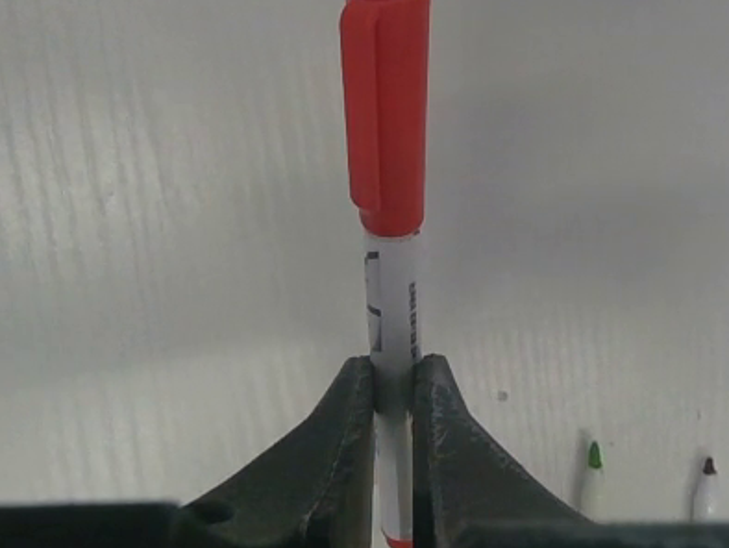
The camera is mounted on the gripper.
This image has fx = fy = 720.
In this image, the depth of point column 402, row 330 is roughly 0.13 metres.
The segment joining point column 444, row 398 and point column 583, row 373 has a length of 0.09 metres.
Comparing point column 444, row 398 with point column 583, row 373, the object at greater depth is point column 583, row 373.
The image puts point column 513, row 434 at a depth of 0.20 metres.
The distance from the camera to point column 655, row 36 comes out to 0.18 metres.
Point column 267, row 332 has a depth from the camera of 0.18 metres.
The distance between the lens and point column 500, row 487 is 0.08 metres.
